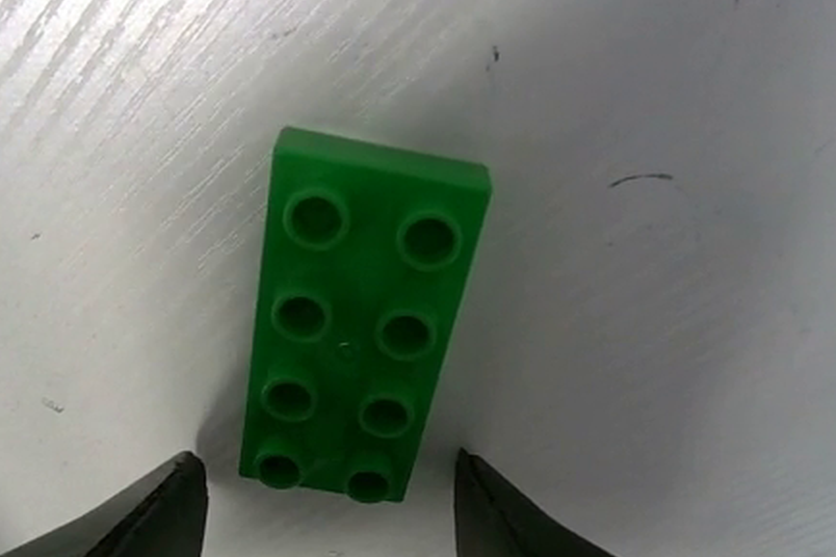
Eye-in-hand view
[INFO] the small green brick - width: 30 mm
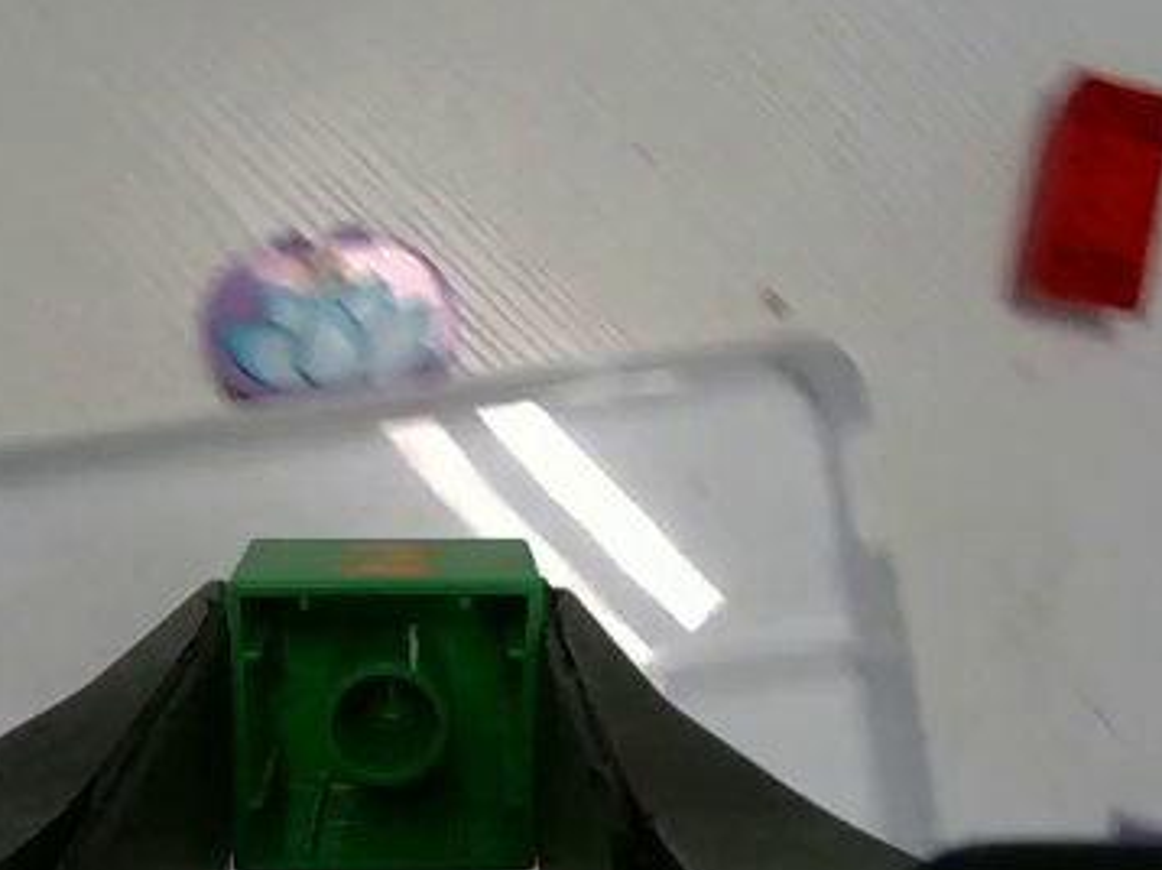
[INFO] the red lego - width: 31 mm
